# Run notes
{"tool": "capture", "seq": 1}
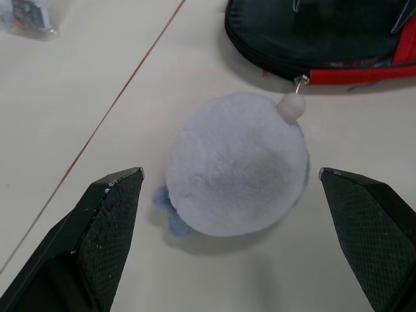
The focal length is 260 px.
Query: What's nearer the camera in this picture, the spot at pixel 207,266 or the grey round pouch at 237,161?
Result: the grey round pouch at 237,161
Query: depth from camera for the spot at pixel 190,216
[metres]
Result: around 0.137 metres
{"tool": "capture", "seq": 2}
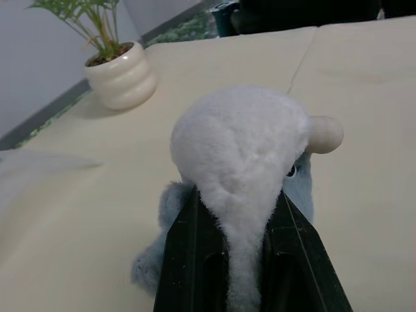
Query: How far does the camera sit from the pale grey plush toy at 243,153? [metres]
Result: around 0.068 metres
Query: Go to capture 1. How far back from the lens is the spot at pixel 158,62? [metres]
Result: around 0.252 metres
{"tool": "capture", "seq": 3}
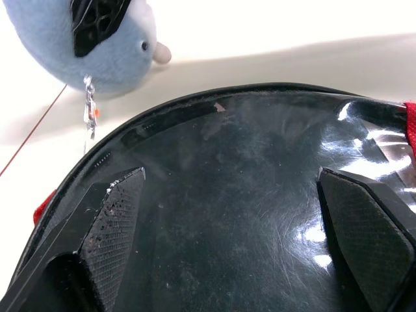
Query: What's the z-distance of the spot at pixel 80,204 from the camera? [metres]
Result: around 0.069 metres
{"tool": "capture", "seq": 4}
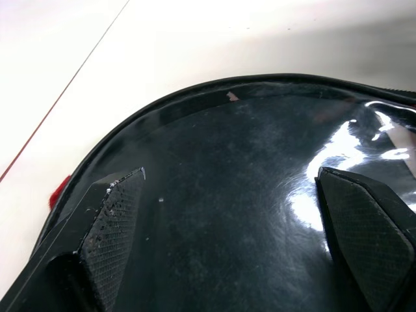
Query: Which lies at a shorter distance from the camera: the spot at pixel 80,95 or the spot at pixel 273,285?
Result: the spot at pixel 273,285
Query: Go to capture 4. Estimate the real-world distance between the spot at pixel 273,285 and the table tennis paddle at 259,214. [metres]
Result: around 0.026 metres
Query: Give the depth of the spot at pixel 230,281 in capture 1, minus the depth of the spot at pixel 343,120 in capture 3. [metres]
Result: 0.025 metres
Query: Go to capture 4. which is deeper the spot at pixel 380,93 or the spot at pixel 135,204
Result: the spot at pixel 380,93
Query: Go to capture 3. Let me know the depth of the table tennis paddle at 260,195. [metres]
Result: around 0.107 metres
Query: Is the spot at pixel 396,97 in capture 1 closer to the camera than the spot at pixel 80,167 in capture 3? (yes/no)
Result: no
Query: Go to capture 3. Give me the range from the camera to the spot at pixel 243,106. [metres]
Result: around 0.133 metres
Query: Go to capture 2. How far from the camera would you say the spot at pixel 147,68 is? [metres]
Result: around 0.414 metres
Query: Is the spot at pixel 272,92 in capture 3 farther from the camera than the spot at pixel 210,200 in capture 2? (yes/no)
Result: yes
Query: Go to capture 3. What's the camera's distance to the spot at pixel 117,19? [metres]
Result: around 0.147 metres
